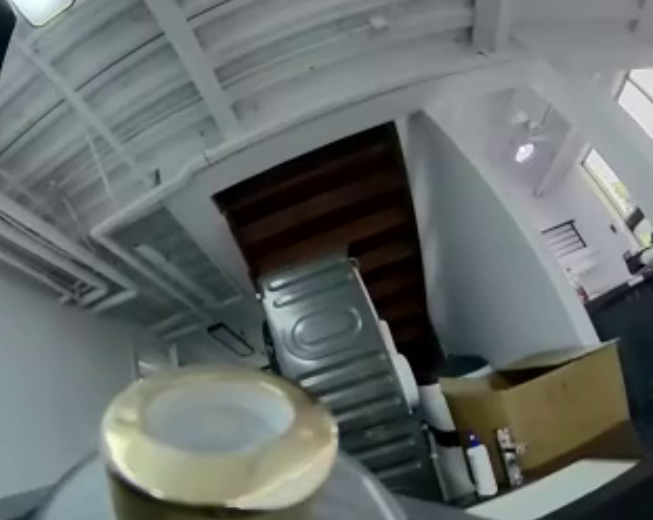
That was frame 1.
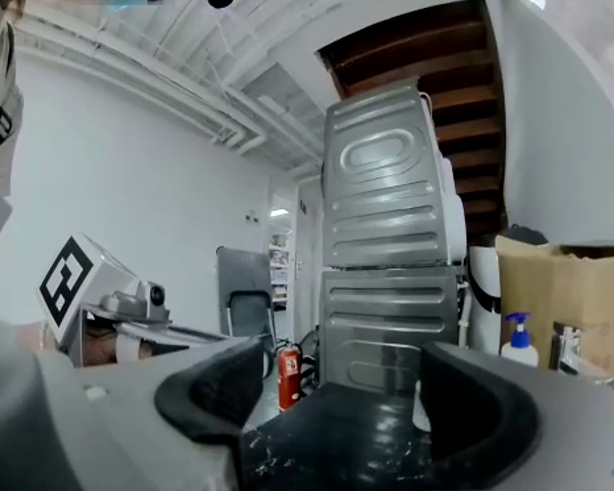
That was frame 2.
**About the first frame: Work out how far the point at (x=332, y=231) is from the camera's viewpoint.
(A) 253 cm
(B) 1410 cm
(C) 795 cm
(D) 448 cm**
A

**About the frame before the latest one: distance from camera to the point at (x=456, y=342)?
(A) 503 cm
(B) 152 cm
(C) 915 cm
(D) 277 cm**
D

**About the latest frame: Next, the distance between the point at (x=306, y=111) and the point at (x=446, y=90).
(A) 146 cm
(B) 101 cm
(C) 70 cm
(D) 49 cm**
A

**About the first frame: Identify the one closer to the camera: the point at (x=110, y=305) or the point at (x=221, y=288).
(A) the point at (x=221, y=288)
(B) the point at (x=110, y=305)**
B

